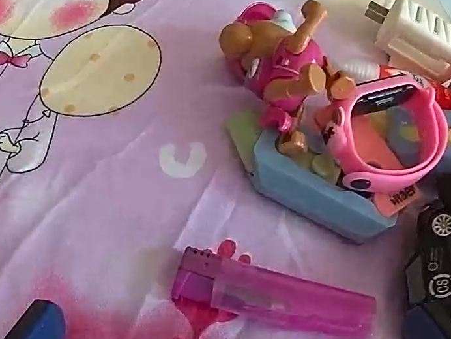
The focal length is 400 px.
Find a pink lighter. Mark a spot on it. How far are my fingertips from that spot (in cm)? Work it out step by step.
Where the fingertips would meet: pixel (232, 293), depth ~ 13.1 cm
Pink lighter: pixel (274, 294), depth ~ 14.3 cm
Ahead = object depth - fingertip depth = 14.3 - 13.1 = 1.2 cm
Right of the fingertips ~ 1.5 cm
Down from the fingertips ~ 0.4 cm
Distance = sqrt(ahead**2 + right**2 + down**2) = sqrt(1.2**2 + 1.5**2 + 0.4**2) = 2.0 cm
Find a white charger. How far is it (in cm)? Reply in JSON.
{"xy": [420, 36], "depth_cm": 19.1}
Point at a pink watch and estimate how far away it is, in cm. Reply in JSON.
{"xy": [384, 124], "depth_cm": 18.8}
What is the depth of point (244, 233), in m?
0.162
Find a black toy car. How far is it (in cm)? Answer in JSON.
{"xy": [438, 269], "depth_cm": 14.3}
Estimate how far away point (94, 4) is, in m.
0.210
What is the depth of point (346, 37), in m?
0.231
